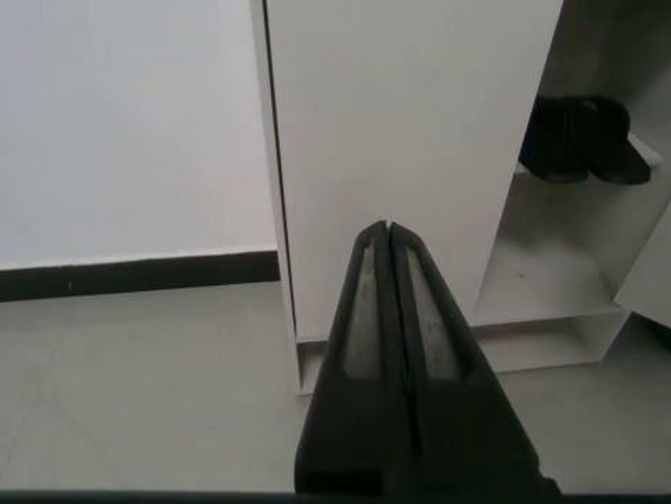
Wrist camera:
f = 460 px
**Is it the spot at pixel (571, 311) or the spot at pixel (160, 234) that's farther from the camera?**
The spot at pixel (160, 234)

**Is it the spot at pixel (515, 212) or the spot at pixel (200, 133) that's farther from the camera?**
The spot at pixel (515, 212)

**Give me the range from the camera to the spot at pixel (176, 182).**
85.0 centimetres

**distance from camera to the spot at pixel (87, 227)?**
88.8 centimetres

**Find the distance between the spot at pixel (176, 182) and the spot at pixel (515, 212).**
66.5 centimetres

**Can you estimate how far the spot at pixel (633, 326) is from the spot at pixel (160, 234)?**
98.9 centimetres

**Measure the spot at pixel (200, 133) to the spot at pixel (87, 227), straight line.**
30.5 centimetres

**In this picture, how far from the camera is the spot at pixel (633, 326)?**
92.2 centimetres

